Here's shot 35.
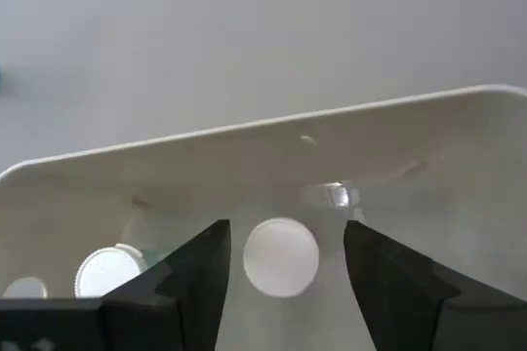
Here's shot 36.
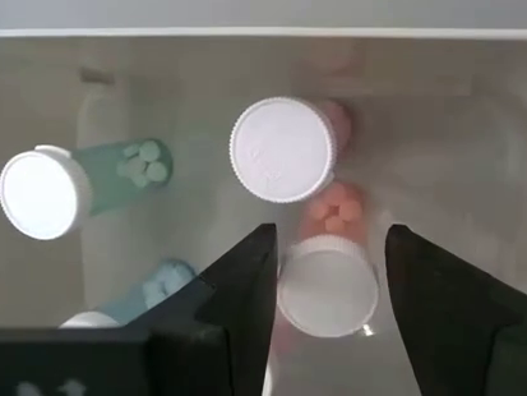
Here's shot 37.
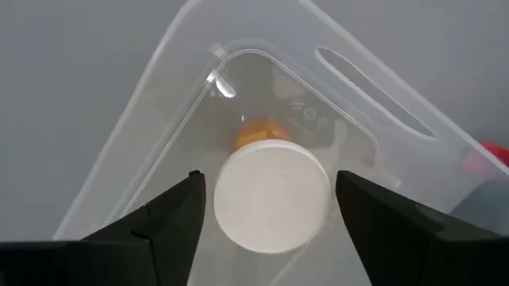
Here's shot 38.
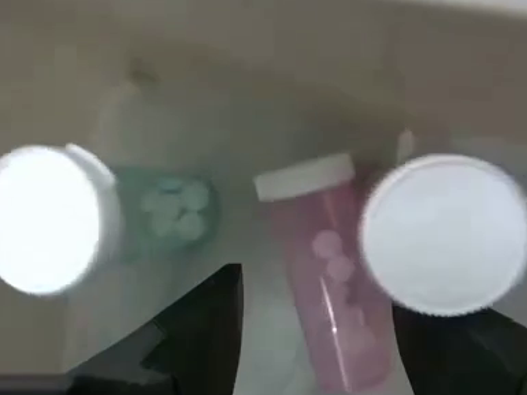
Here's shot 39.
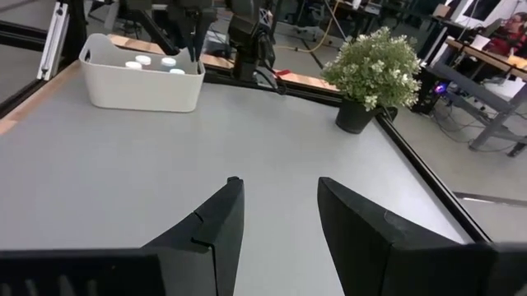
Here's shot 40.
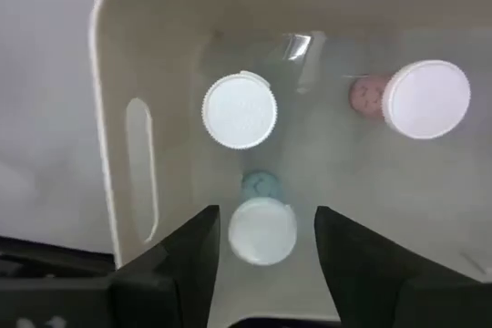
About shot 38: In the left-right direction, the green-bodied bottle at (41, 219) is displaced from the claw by 5.5 centimetres to the left.
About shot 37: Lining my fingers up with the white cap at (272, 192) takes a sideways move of 0.3 centimetres to the left.
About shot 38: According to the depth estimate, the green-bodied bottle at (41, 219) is 8.4 centimetres from the camera.
